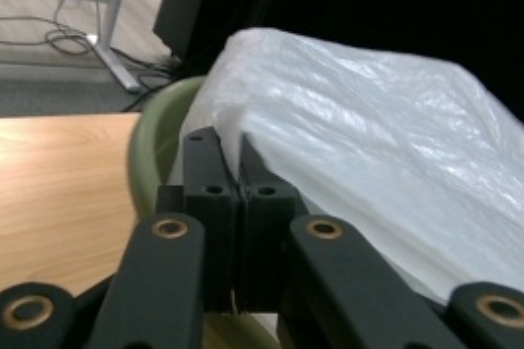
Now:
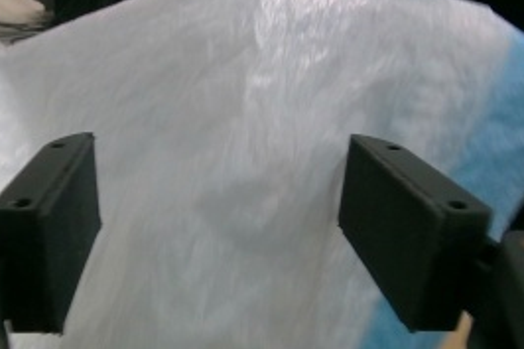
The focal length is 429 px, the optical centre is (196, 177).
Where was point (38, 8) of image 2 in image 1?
[165, 53]
